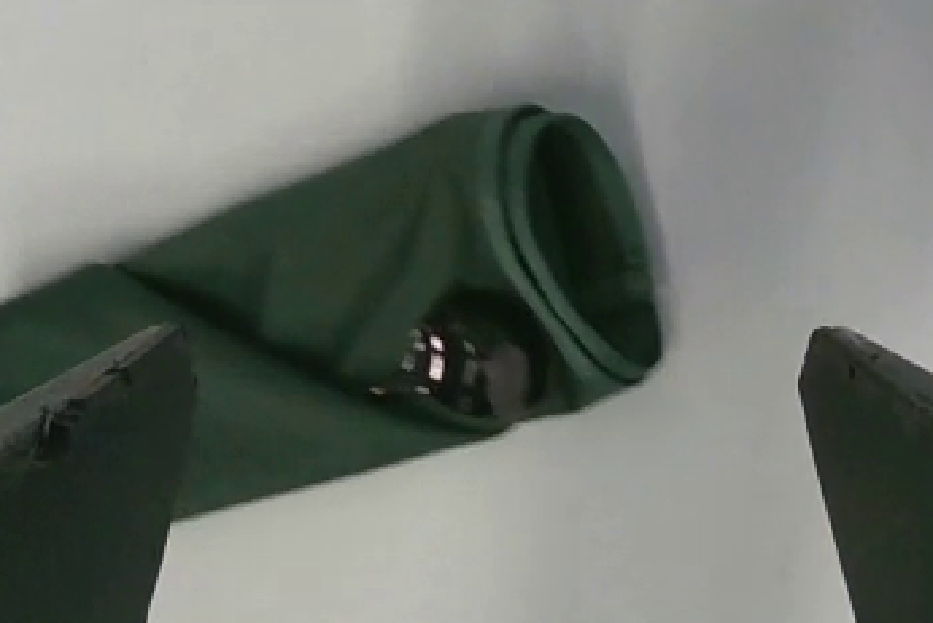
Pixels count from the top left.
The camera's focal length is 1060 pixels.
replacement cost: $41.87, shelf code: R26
<question>How much farther forward along the gripper's pointing direction is the spot located at [467, 360] than the fingertips?</question>
<answer>3.1 inches</answer>
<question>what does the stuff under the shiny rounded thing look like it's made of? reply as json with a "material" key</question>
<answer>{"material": "fabric"}</answer>
<question>Measure how far the spot located at [306, 289] is from the gripper's fingertips.</question>
<answer>7.5 inches</answer>
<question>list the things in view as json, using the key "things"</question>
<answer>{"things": ["folded green cloth", "shiny dark rounded object", "two dark gripper fingers", "pale surface"]}</answer>
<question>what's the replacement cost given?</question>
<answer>it's $41.87</answer>
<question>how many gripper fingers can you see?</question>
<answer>two of them</answer>
